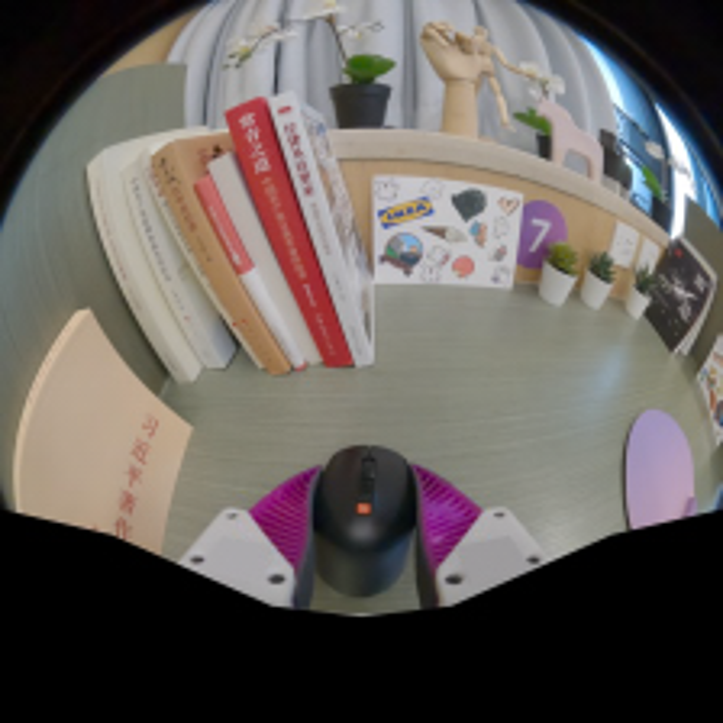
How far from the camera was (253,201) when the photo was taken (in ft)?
0.528

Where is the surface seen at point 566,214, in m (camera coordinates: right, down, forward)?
(0.314, -0.224, 0.300)

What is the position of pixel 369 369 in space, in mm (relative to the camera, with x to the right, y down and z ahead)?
(7, 9, 273)

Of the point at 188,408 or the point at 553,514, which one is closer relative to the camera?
the point at 553,514

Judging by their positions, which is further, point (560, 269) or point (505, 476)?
point (560, 269)

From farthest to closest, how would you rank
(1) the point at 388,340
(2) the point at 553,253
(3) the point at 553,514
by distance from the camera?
(2) the point at 553,253 > (1) the point at 388,340 > (3) the point at 553,514

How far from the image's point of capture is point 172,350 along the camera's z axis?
233 millimetres

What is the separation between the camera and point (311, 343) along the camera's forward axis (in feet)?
0.832

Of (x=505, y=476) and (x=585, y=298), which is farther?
(x=585, y=298)

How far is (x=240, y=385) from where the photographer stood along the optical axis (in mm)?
262

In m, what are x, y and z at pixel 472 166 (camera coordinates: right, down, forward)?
(0.141, -0.248, 0.275)

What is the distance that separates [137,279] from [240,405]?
154 millimetres

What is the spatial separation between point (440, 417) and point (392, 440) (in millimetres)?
48

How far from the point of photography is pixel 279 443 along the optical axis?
21.9cm

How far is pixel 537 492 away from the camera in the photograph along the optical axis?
0.176m

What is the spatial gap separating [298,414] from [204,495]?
0.110m

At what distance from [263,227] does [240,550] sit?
0.190 meters

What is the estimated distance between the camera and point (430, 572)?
6.7 centimetres

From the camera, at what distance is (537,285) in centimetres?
38.9

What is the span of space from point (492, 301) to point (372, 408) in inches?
9.26

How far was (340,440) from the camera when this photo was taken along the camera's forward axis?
0.221 metres

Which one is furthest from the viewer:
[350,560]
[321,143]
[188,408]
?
[188,408]

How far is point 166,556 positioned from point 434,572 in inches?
8.46
